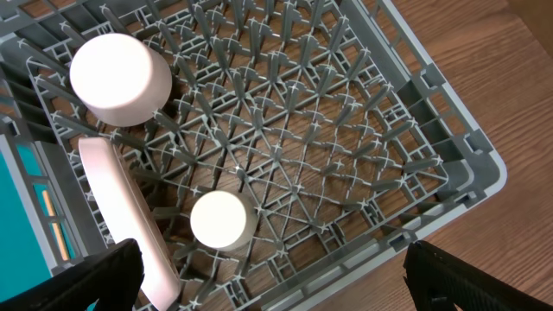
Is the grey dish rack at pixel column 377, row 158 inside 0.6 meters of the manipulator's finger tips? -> yes
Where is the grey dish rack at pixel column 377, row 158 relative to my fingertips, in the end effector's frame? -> 0.142 meters right / 0.097 meters down / 0.284 meters forward
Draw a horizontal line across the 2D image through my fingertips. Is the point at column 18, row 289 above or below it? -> below
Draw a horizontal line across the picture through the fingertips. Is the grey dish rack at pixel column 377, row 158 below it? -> no
